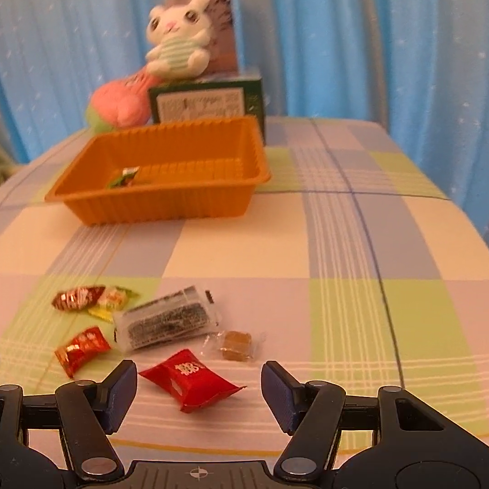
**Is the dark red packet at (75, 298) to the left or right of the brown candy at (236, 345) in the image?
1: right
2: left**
2

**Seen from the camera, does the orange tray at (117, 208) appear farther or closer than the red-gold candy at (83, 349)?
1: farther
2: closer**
1

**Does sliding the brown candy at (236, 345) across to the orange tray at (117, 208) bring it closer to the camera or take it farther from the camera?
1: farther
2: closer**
1

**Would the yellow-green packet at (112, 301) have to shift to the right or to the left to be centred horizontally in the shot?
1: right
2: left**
1

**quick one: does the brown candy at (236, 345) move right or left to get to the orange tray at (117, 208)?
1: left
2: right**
1

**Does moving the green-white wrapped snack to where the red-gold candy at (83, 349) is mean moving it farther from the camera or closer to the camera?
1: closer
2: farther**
1

